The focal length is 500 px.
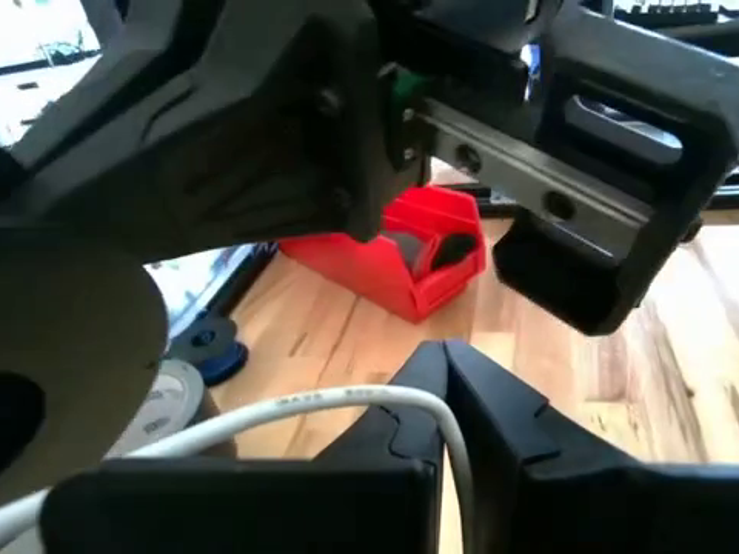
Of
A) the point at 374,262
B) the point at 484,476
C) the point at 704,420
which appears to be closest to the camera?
the point at 484,476

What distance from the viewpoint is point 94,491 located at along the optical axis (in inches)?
1.42

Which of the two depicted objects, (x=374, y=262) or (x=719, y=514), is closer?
(x=719, y=514)

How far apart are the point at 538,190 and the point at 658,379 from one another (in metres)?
0.359

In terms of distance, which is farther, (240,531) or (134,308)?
(134,308)

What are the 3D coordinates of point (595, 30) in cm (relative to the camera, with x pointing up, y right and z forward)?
(4.1, 3.7, 8.1)

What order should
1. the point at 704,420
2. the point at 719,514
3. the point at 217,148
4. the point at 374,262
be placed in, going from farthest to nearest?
the point at 374,262
the point at 704,420
the point at 217,148
the point at 719,514

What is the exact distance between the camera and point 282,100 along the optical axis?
0.097 meters

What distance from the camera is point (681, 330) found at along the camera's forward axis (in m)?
0.417

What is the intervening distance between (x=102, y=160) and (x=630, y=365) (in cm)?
41.3

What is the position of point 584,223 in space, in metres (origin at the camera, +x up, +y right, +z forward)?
(0.010, 0.041, 0.093)

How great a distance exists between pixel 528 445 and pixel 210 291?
0.578 meters

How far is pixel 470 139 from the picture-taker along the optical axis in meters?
0.101

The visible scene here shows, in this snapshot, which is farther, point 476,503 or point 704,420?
point 704,420

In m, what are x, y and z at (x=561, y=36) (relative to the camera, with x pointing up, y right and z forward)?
(0.040, 0.032, 0.081)

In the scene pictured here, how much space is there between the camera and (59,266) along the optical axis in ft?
0.307

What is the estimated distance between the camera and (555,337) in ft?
1.447

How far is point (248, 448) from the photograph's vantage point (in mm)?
413

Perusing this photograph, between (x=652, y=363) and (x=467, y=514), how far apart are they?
0.381 metres

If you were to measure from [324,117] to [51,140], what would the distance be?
53mm

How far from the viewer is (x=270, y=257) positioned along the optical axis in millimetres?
676

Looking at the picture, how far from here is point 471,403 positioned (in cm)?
7.5

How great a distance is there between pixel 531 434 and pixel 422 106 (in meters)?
0.069
